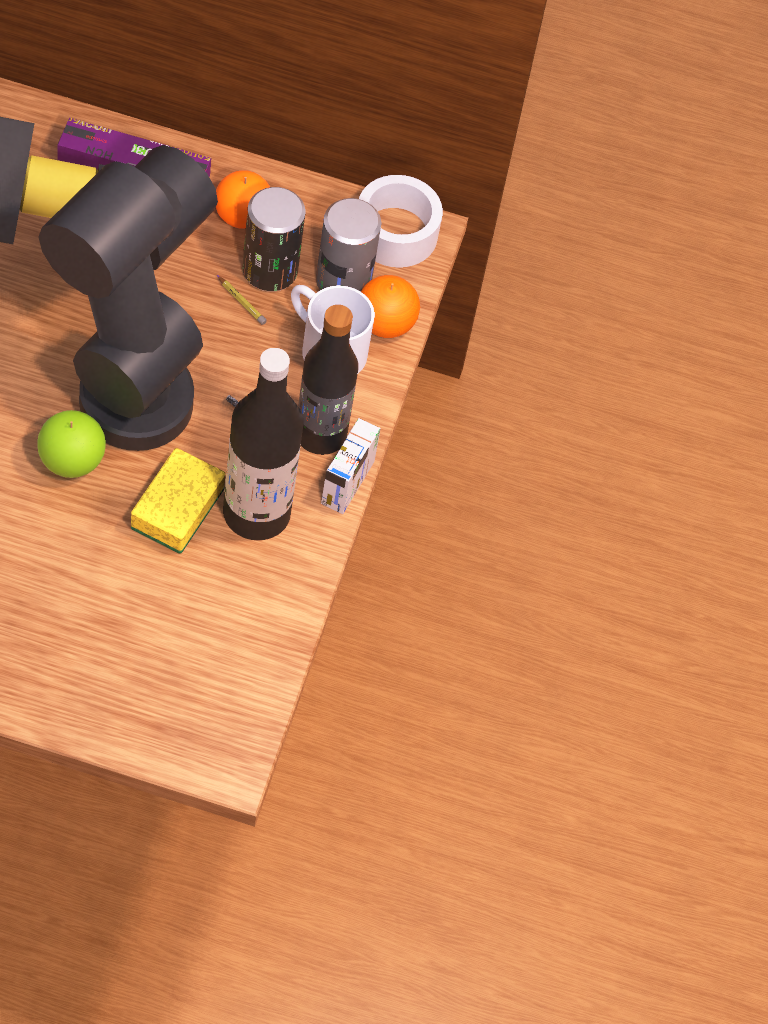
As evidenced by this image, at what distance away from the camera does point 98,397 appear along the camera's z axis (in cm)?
293.7

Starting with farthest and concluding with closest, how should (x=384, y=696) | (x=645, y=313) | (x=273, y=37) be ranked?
(x=645, y=313) → (x=384, y=696) → (x=273, y=37)

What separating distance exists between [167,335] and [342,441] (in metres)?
0.246

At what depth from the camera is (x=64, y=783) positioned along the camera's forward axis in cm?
354.1

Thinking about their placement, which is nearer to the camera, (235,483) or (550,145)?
(235,483)

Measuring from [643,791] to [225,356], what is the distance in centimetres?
95.9

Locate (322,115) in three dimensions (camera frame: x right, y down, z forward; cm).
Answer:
(-8.2, -52.8, 353.0)

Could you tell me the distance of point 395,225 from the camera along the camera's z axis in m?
3.182

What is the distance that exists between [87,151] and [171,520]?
1.694 feet

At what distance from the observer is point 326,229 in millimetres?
3021

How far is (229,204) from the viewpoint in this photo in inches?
122.42

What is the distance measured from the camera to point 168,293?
3097 mm

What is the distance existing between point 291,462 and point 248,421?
81mm

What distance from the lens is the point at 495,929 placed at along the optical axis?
3497 mm

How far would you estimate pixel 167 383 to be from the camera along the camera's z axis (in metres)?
2.909

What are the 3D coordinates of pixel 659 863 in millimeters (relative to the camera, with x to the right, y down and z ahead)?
(371, 473, 3569)

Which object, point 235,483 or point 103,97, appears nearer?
point 235,483
